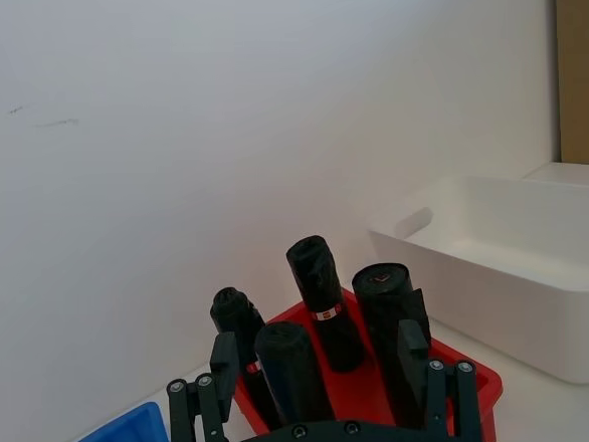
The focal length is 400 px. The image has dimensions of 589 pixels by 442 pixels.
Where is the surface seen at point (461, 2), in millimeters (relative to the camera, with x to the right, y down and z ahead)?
(279, -365, 640)

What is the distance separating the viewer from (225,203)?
51.5cm

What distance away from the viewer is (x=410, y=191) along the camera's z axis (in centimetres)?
66.5

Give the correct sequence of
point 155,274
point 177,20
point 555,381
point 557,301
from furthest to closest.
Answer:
point 155,274
point 177,20
point 555,381
point 557,301

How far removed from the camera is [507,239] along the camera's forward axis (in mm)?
560

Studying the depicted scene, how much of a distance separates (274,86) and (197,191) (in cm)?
17.0

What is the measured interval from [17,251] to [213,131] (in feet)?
0.815

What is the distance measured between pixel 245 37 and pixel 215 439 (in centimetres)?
46.0

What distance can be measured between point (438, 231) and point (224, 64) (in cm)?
39.3

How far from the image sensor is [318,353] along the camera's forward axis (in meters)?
0.487

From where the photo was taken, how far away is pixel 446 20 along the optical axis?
63.2cm

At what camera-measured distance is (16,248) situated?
0.415m

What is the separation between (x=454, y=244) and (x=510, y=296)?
0.261m

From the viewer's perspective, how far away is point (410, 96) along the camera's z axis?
627 millimetres

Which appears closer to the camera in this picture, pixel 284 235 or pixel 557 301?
pixel 557 301

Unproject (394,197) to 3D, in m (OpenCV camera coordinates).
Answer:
(0.165, -0.039, 0.651)

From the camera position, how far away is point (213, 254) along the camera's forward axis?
1.709ft

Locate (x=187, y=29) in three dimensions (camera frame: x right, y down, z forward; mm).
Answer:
(-124, -222, 452)

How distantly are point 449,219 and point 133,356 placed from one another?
1.594ft

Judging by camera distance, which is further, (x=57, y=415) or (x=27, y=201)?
(x=57, y=415)

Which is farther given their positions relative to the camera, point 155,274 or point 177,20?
point 155,274

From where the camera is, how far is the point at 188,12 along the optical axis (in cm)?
44.9

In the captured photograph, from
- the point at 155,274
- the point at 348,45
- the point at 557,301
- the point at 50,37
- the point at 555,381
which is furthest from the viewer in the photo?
the point at 348,45
